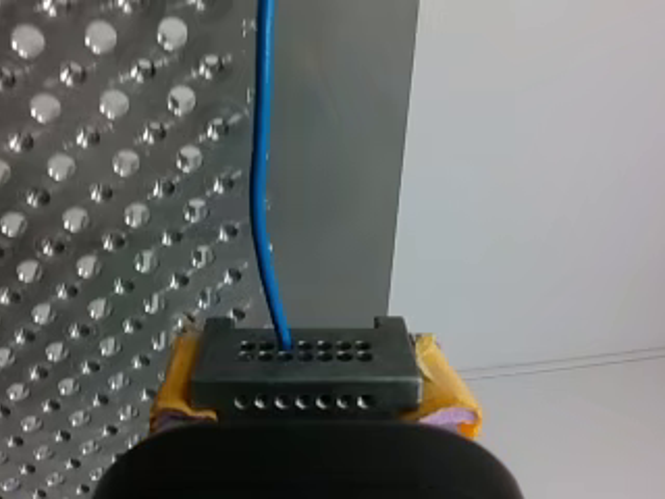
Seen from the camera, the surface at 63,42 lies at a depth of 0.17 m.
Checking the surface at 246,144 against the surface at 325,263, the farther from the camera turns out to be the surface at 325,263.
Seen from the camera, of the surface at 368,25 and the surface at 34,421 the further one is the surface at 34,421.
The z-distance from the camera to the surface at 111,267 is 0.22 m.
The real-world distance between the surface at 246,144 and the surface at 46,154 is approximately 0.06 m.
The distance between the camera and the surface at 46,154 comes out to 0.19 m.
